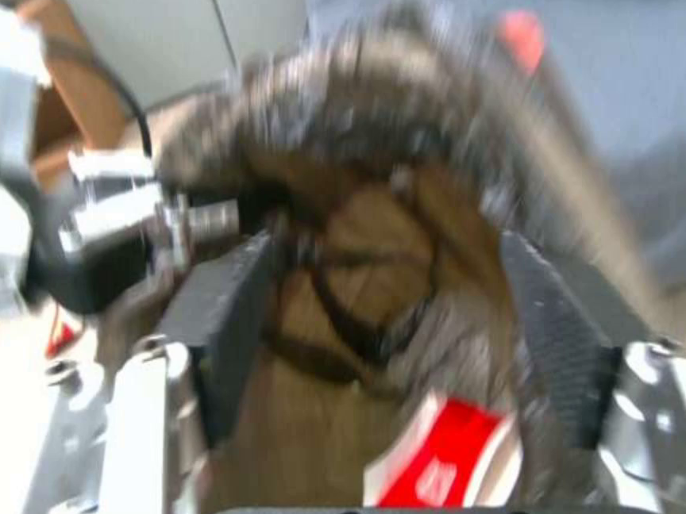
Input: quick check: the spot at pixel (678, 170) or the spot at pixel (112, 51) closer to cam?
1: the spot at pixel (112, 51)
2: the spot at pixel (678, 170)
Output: 2
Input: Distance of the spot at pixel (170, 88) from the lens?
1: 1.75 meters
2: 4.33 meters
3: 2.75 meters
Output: 1
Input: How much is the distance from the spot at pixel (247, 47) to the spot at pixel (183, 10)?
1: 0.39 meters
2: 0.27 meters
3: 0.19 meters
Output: 2
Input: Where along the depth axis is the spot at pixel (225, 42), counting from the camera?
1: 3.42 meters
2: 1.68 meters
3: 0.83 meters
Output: 2
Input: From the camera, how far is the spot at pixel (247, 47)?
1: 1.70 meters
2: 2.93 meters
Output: 1
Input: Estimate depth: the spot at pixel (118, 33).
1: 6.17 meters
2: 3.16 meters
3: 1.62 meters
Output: 3
